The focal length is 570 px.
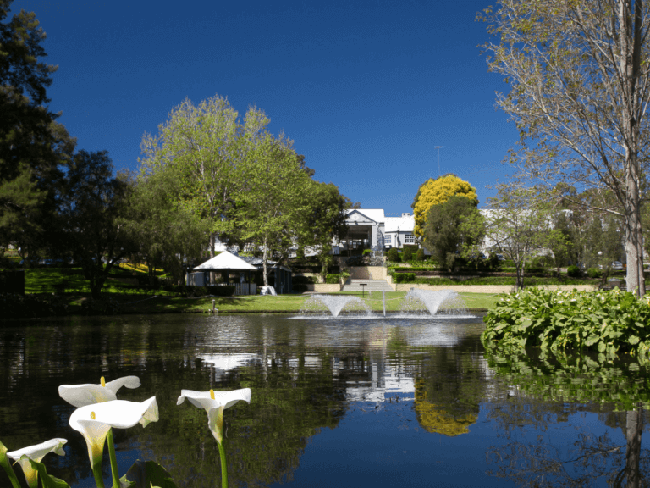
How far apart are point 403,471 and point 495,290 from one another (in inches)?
1481

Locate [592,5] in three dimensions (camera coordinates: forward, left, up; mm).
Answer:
(13865, -6576, 5866)

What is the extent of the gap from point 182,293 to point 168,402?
86.6 feet

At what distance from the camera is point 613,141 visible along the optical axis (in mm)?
14427

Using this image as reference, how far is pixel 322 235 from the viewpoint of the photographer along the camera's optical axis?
4900 cm

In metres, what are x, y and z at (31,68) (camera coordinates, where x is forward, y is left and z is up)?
(28.98, 14.65, 8.78)

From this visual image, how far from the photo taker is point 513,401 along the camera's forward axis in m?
6.15

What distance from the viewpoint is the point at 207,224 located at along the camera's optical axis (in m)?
35.9

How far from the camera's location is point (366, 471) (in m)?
4.04

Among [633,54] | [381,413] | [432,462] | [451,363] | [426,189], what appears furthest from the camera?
[426,189]

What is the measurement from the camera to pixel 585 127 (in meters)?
14.5

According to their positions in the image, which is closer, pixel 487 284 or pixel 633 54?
pixel 633 54

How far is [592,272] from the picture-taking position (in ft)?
152

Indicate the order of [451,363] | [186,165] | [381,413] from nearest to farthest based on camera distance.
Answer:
[381,413], [451,363], [186,165]

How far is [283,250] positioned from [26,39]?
20.5m

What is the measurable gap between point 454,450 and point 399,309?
865 inches

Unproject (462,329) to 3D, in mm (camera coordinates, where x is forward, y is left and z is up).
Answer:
(16326, -3963, -2476)

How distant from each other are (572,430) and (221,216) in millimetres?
38082

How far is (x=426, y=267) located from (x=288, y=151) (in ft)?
56.0

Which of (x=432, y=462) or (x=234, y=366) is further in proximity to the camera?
(x=234, y=366)

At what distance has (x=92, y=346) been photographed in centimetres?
1290

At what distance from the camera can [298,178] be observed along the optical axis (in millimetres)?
41545

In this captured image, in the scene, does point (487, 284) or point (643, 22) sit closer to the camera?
point (643, 22)
